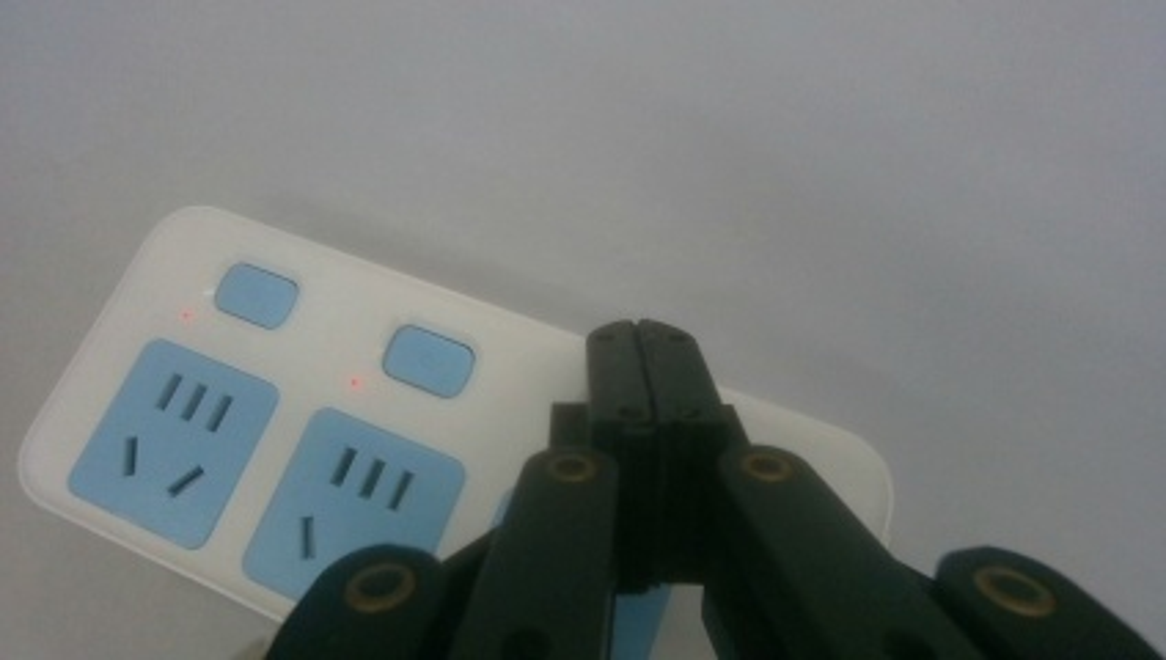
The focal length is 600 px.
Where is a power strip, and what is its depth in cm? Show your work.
Position in the image: (292, 416)
Edges: (222, 590), (378, 268)
Size in the image = sqrt((378 - 222)^2 + (590 - 268)^2) = 358 px
Actual size ≈ 6.8 cm
Distance from the camera = focal length * actual size / size in the image = 600 * 6.8 / 358 = 11.4 cm
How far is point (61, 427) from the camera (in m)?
0.122
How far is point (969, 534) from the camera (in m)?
0.131
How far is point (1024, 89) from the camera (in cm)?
15.9
